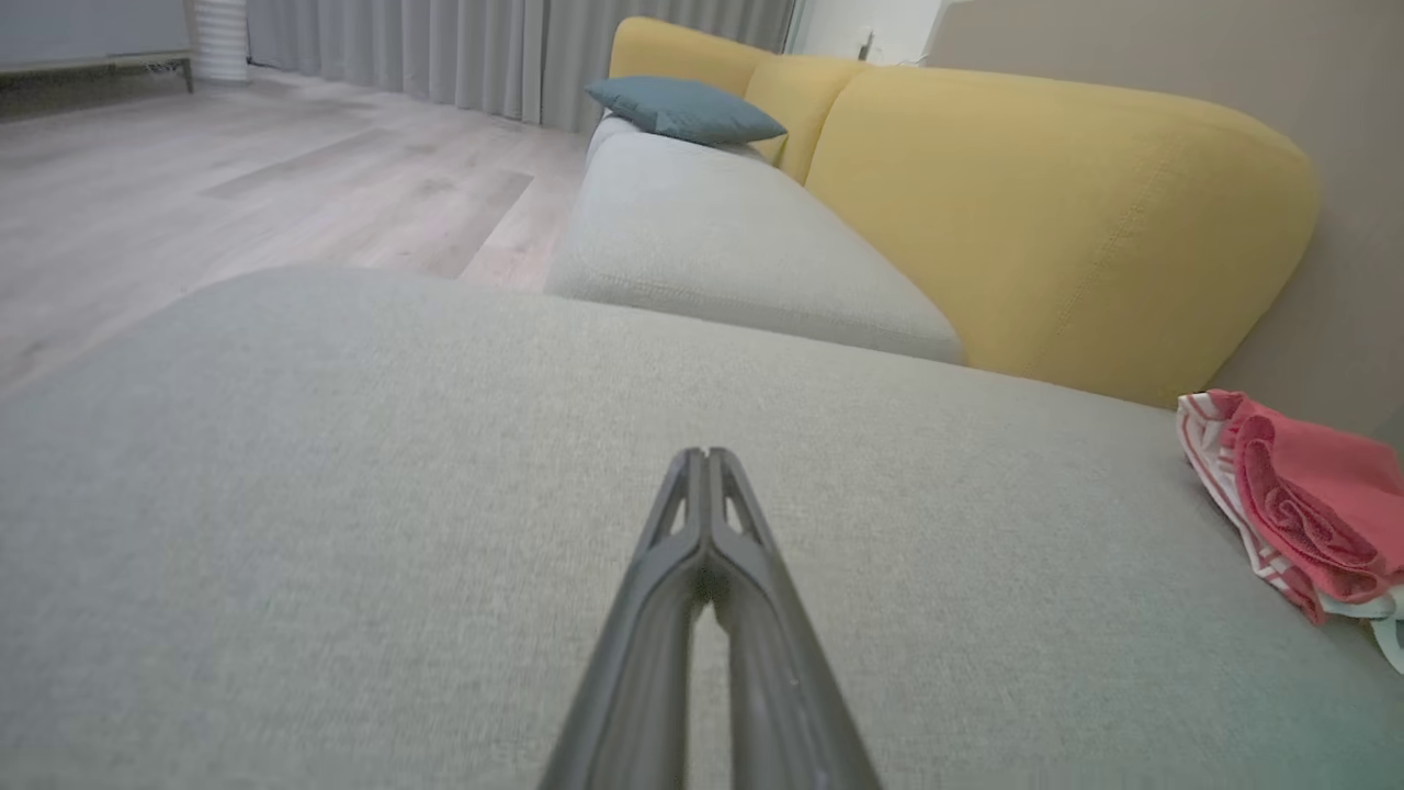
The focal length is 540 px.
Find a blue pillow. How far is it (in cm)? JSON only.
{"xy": [687, 108], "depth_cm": 155.4}
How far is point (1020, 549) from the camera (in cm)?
28.6
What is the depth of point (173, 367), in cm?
27.3
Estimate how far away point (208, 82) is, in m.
2.354
